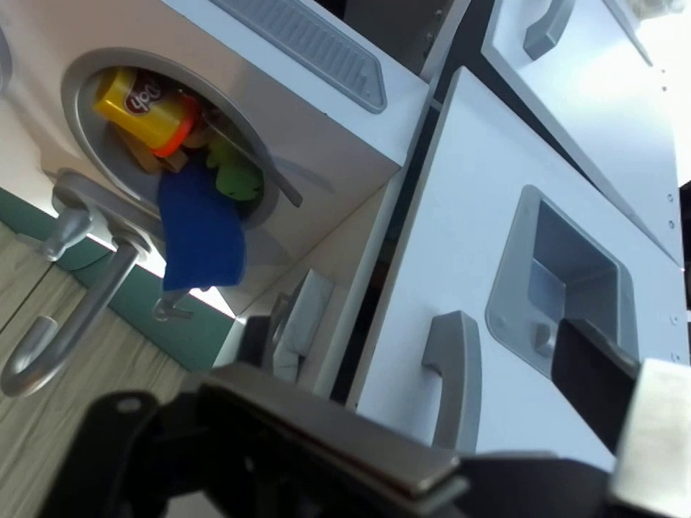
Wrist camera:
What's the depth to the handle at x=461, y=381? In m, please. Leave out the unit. 0.215
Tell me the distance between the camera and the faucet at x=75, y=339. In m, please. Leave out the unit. 0.396
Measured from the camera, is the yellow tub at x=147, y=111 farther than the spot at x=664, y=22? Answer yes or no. No
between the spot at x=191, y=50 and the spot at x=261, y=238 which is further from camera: spot at x=261, y=238
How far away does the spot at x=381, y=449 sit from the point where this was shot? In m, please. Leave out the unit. 0.083
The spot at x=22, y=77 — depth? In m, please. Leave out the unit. 0.349
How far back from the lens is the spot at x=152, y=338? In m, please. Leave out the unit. 1.827
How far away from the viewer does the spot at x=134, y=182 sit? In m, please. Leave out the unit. 0.418
